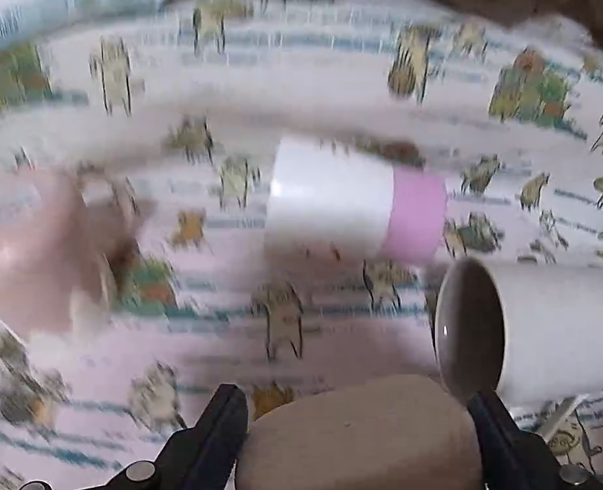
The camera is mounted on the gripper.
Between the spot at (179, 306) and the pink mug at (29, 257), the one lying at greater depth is the spot at (179, 306).
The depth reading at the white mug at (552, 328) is 0.15 metres.
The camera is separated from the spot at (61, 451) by 0.17 metres.
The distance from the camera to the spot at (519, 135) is 0.28 metres.
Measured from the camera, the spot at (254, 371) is 0.21 metres away.
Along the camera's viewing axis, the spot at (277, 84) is 0.25 metres out.
